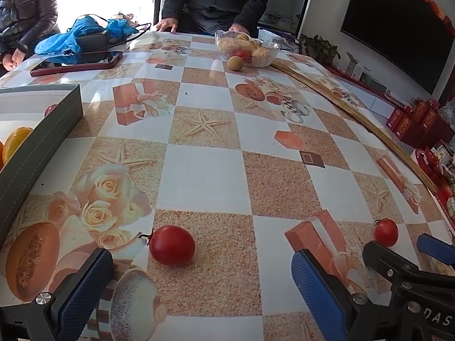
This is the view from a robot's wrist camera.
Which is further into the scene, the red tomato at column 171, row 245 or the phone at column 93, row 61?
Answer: The phone
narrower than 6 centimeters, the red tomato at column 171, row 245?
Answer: Yes
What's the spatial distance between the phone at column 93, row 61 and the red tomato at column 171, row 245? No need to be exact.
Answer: 34 centimeters
